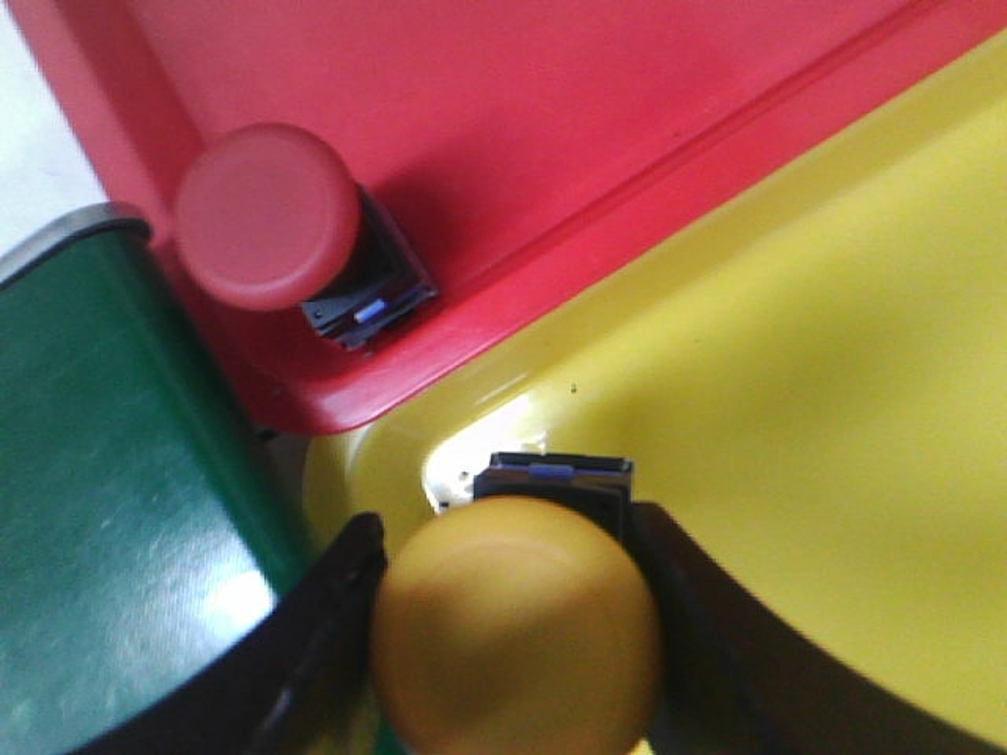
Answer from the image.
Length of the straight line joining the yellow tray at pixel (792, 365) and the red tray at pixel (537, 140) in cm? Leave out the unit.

9.7

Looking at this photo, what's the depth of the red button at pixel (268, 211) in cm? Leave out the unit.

15.7

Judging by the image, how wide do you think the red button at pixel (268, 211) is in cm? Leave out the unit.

3.8

